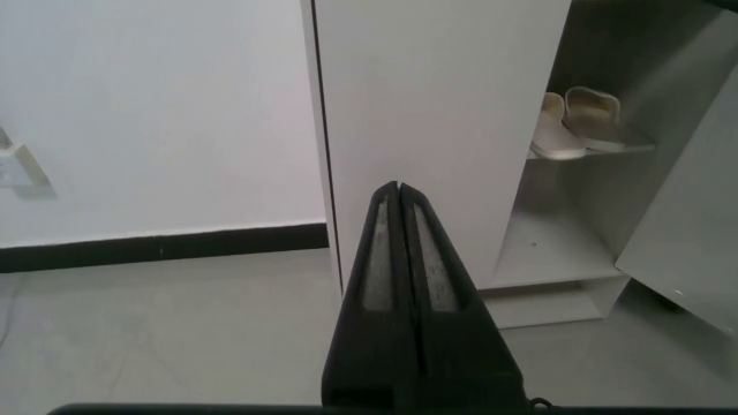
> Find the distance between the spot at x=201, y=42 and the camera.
0.58 metres
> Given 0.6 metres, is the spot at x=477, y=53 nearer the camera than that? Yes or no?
yes
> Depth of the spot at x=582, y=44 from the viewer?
0.64 metres
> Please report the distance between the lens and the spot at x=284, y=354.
0.67 metres
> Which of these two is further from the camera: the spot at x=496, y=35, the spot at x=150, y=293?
the spot at x=150, y=293
